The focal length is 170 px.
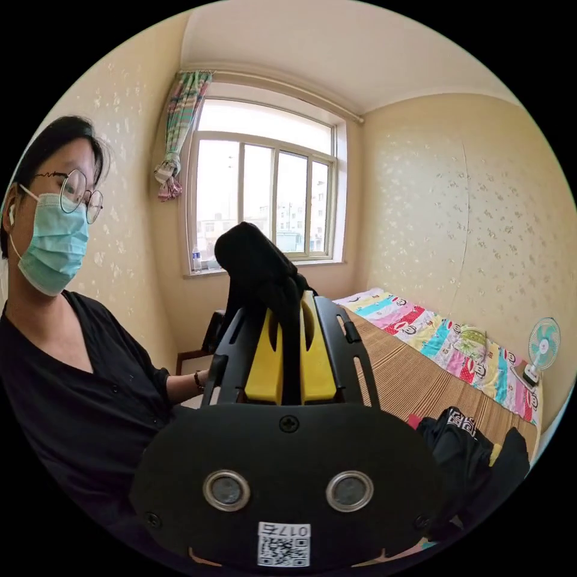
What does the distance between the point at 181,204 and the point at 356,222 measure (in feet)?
6.713

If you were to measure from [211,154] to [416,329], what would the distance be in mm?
2493

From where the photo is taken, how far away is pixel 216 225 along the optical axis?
1492 millimetres

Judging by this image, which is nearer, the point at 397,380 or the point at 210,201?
the point at 397,380

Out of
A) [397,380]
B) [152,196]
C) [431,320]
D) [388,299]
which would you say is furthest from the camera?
[388,299]

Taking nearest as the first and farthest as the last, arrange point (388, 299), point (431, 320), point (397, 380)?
point (397, 380), point (431, 320), point (388, 299)

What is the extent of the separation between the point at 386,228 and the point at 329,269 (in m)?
0.898

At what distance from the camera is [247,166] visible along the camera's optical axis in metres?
1.428

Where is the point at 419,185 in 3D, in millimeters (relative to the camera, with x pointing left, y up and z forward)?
(-1413, 1175, 1242)

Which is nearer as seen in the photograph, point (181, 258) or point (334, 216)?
point (181, 258)

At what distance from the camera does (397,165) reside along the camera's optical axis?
1.370m

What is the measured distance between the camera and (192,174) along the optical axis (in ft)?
3.825

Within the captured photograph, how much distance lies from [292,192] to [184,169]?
1187 mm

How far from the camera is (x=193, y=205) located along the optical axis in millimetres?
1293

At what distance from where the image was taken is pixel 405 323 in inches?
49.15

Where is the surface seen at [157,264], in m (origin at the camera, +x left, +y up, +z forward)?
(1.141, 0.263, 1.195)

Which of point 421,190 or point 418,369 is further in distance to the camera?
point 421,190

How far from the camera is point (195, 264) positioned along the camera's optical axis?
1.433 meters

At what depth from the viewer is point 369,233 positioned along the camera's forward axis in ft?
6.509

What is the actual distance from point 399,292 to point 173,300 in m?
2.453

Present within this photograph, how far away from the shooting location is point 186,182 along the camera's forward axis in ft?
3.595

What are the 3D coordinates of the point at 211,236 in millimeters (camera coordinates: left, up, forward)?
(749, 575, 1503)

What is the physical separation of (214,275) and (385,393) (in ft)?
5.253
